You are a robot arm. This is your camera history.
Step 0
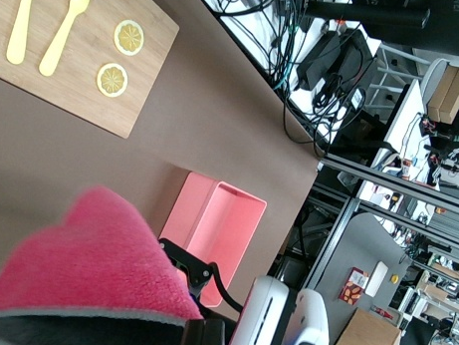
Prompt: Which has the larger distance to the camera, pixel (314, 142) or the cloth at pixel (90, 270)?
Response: pixel (314, 142)

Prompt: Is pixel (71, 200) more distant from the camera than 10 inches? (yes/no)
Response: Yes

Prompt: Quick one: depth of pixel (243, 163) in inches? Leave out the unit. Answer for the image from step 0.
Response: 43.8

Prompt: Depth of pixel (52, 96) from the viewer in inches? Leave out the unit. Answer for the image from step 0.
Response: 24.9

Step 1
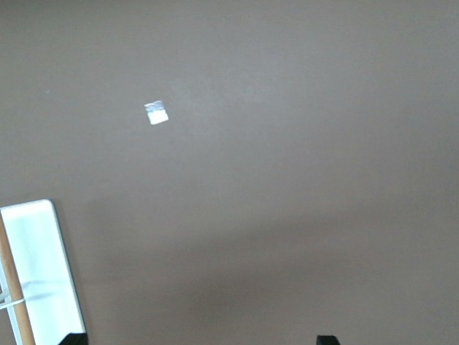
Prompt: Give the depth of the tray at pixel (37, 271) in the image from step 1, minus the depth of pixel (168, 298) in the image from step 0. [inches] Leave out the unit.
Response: 15.8

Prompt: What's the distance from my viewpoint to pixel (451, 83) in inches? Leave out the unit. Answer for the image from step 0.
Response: 101.8

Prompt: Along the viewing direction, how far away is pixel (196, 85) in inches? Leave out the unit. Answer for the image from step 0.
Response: 34.5

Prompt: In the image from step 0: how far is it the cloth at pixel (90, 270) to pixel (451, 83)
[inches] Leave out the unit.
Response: 114.8

